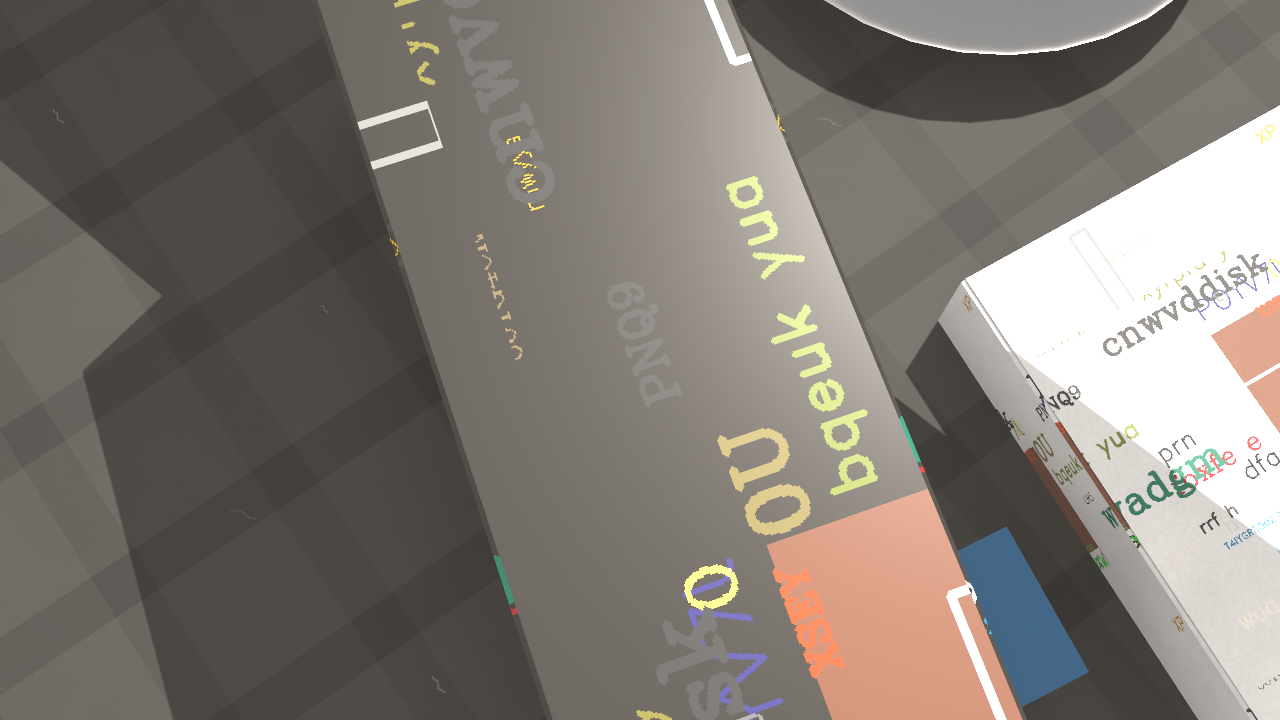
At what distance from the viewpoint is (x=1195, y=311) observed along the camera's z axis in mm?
366

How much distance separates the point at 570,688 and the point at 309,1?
0.850ft

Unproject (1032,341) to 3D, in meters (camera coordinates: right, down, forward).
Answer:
(0.090, -0.004, 0.364)

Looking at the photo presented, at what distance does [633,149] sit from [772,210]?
23 millimetres

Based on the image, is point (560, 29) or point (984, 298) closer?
point (560, 29)

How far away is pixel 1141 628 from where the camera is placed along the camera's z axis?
0.37 m

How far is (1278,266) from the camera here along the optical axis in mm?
370

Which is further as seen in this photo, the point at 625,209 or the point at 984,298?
the point at 984,298

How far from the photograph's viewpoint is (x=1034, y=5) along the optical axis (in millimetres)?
409

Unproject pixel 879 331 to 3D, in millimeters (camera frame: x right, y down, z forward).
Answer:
(60, -7, 395)

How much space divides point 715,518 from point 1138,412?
0.17 m

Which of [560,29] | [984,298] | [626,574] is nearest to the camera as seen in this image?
[626,574]

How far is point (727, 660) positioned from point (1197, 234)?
207mm

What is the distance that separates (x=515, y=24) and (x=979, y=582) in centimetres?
16.7

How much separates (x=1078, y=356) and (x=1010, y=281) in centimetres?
2.3

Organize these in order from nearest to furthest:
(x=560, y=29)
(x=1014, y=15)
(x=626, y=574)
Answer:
(x=626, y=574) → (x=560, y=29) → (x=1014, y=15)

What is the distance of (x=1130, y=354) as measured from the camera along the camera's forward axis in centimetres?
36.3

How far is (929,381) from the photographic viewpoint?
1.285 feet

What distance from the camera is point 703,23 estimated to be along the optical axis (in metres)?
0.25

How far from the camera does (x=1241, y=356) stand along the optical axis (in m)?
0.36

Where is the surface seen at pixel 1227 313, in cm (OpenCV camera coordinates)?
(13.6, -1.1, 36.6)

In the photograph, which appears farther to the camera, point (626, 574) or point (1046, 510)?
point (1046, 510)

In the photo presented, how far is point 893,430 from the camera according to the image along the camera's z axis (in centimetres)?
22.9
